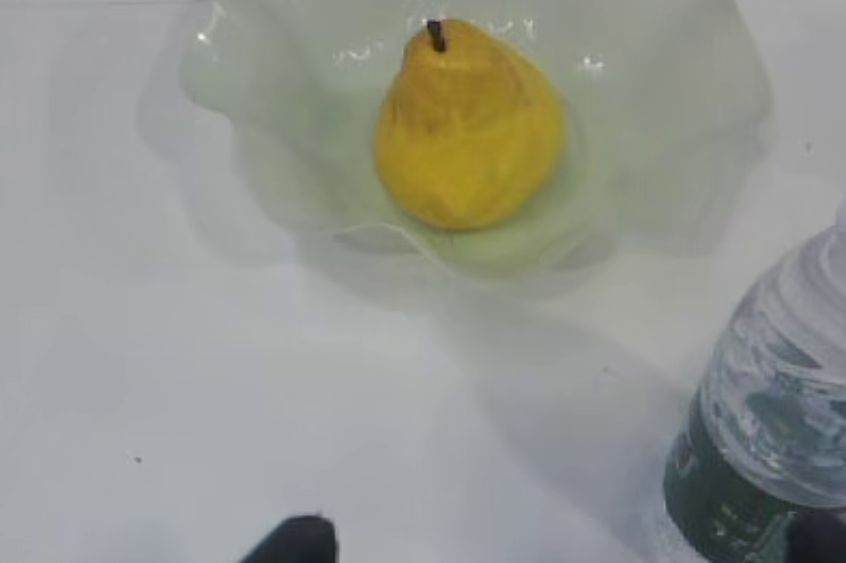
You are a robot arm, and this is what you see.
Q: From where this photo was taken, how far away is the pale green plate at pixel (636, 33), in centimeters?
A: Around 45.5 centimeters
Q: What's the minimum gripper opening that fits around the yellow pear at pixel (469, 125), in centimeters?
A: Around 6.8 centimeters
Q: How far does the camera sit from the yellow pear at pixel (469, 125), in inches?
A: Around 14.5 inches
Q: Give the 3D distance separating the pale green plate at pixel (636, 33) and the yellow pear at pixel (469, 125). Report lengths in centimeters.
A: Around 12.2 centimeters
